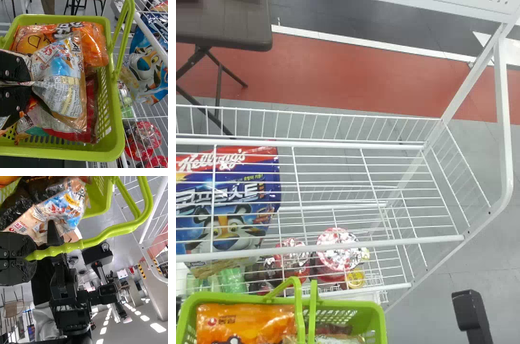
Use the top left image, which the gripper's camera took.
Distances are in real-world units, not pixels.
(1) Quick check: how far is the spot at pixel (7,93) from the spot at pixel (145,124)? No need to be exact. Reply in plain English.
Solution: 53 cm
(2) what's the real distance the spot at pixel (5,112) to the spot at pixel (166,70)
No need to be exact. Reply in plain English.
Solution: Close to 42 cm.
(3) Which is further off, the spot at pixel (144,46) or the spot at pixel (166,70)? Reply in plain English.
Solution: The spot at pixel (144,46) is further away.
(4) Does the spot at pixel (5,112) or the spot at pixel (145,124) sit farther from the camera? Reply in plain English.
Solution: The spot at pixel (145,124) is more distant.
